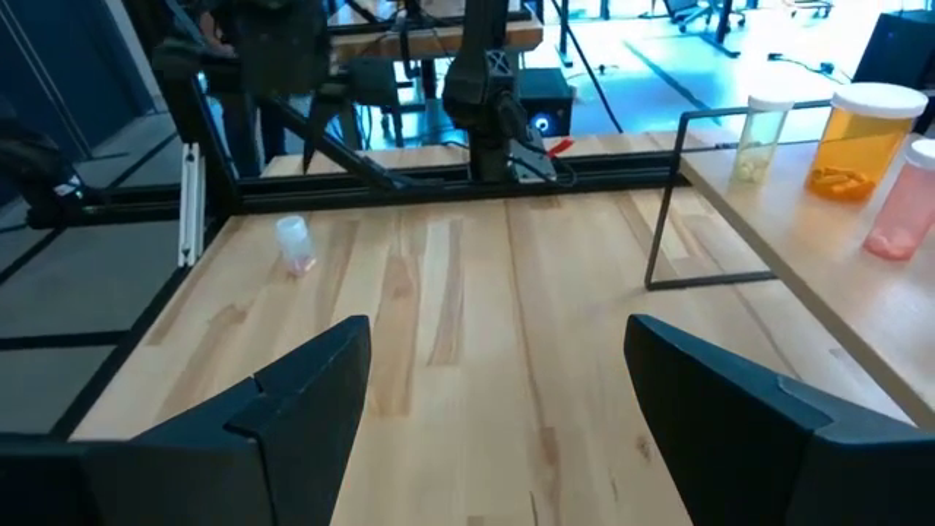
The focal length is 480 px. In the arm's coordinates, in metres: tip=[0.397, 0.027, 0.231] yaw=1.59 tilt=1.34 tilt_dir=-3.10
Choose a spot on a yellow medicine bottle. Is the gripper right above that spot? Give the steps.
Yellow medicine bottle: at (874, 108)
Going straight down, the gripper lands: below the picture
Offset right in the picture ≈ 0.226 m
Offset up in the picture ≈ 0.194 m
Picture right, in the arm's axes = (cos(yaw), sin(yaw)) = (cos(1.59), sin(1.59)) = (-0.019, 1.000)
Picture up, in the arm's axes = (-sin(yaw), cos(yaw)) = (-1.000, -0.019)
Move = offset right × picture right + offset up × picture up = 0.226 × (-0.019, 1.000) + 0.194 × (-1.000, -0.019) = (-0.198, 0.222) m
New position = tip + move = (0.397, 0.027) + (-0.198, 0.222) = (0.199, 0.249) m
Length of the move = √((-0.198)² + 0.222²) = 0.297 m
Lined up (within 0.02 m)? 0.297 ≥ 0.02, so no
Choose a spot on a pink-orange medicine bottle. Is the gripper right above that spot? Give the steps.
Pink-orange medicine bottle: at (900, 227)
Going straight down, the gripper lands: below the picture
Offset right in the picture ≈ 0.221 m
Offset up in the picture ≈ 0.140 m
Picture right, in the arm's axes = (cos(yaw), sin(yaw)) = (cos(1.59), sin(1.59)) = (-0.019, 1.000)
Picture up, in the arm's axes = (-sin(yaw), cos(yaw)) = (-1.000, -0.019)
Move = offset right × picture right + offset up × picture up = 0.221 × (-0.019, 1.000) + 0.140 × (-1.000, -0.019) = (-0.144, 0.218) m
New position = tip + move = (0.397, 0.027) + (-0.144, 0.218) = (0.253, 0.245) m
Length of the move = √((-0.144)² + 0.218²) = 0.261 m
Lined up (within 0.02 m)? 0.261 ≥ 0.02, so no
